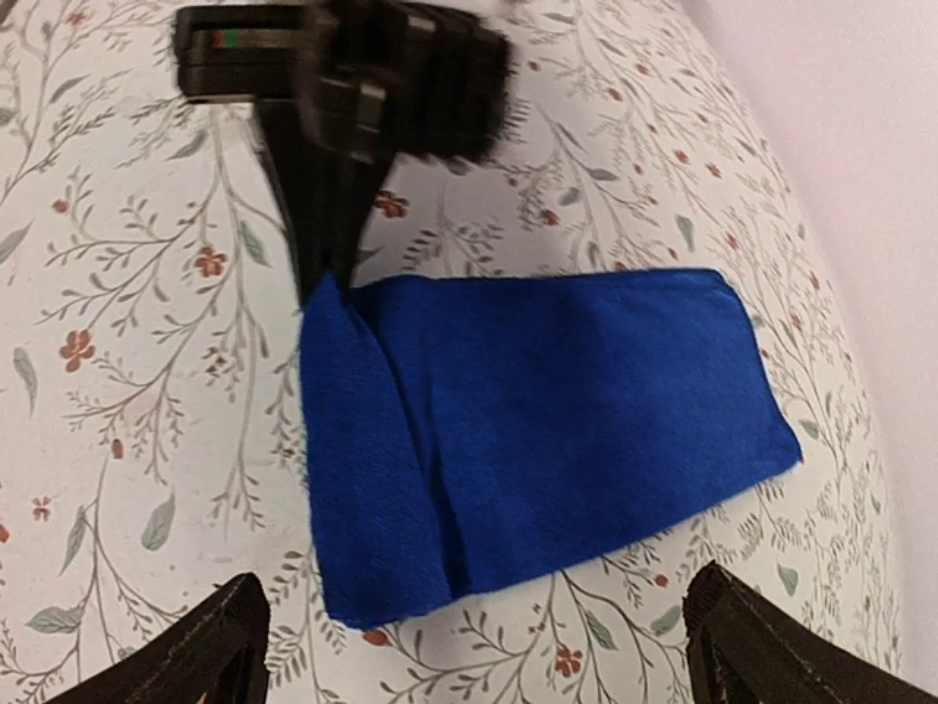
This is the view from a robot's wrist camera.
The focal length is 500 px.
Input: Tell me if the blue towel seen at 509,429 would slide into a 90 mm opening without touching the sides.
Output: no
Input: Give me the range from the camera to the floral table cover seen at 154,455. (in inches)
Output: Its depth is about 6.7 in.
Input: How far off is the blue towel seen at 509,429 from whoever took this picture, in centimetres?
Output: 22.2 cm or so.
